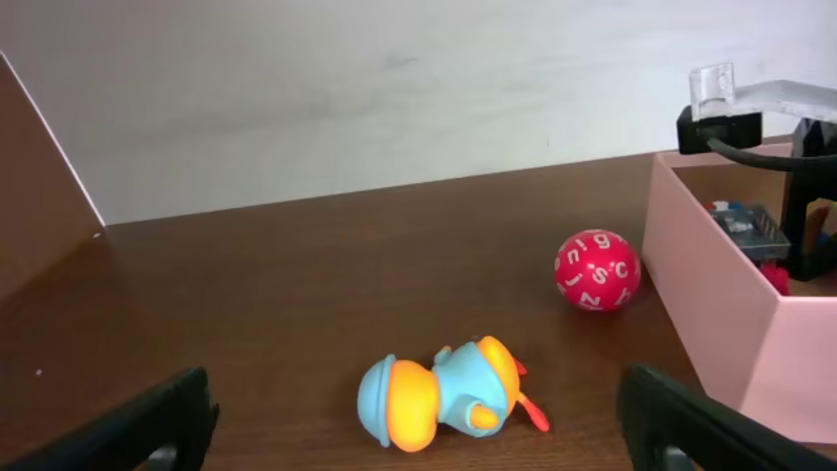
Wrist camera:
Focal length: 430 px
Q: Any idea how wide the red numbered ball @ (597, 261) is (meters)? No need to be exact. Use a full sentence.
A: To fit around the red numbered ball @ (597, 261), the fingers should spread 0.06 meters.
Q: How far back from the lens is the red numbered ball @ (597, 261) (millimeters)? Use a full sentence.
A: The red numbered ball @ (597, 261) is at a depth of 318 millimeters.
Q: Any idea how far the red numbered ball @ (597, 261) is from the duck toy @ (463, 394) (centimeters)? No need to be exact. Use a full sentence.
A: distance from the red numbered ball @ (597, 261) to the duck toy @ (463, 394) is roughly 15 centimeters
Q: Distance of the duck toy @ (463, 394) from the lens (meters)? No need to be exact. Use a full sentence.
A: Along the camera's viewing axis, the duck toy @ (463, 394) is 0.25 meters out.
